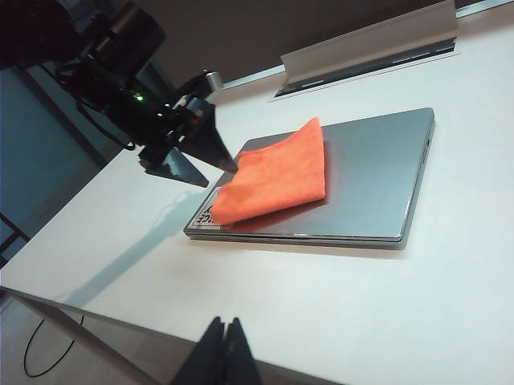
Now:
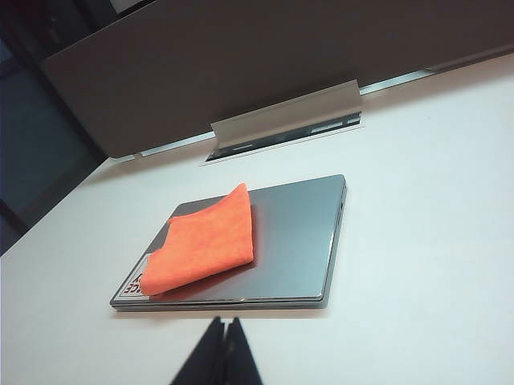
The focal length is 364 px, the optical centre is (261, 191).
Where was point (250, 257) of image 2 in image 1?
[322, 194]
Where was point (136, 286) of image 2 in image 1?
[207, 217]
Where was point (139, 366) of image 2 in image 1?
[211, 289]
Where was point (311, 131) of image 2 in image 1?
[393, 61]
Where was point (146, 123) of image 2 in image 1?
[215, 57]
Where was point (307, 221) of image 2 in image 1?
[386, 159]
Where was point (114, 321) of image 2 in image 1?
[187, 248]
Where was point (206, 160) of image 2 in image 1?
[275, 95]
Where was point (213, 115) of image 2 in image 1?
[283, 47]
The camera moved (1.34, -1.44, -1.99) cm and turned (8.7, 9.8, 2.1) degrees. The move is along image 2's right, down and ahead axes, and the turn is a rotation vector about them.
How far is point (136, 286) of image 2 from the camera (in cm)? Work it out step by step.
Match in image 1: (207, 217)
Lens distortion: small
With the camera's turn undone = (207, 217) rotated by (-8.7, -9.8, -2.1) degrees = (141, 279)
Parallax in y = 279 - 286 = -7 px, too small to triangulate
Depth ~ 53.5 cm
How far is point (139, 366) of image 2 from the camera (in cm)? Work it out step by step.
Match in image 1: (211, 289)
Lens distortion: small
With the camera's turn undone = (211, 289) rotated by (-8.7, -9.8, -2.1) degrees = (146, 360)
Parallax in x = 146 - 139 = 7 px, too small to triangulate
Depth ~ 43.2 cm
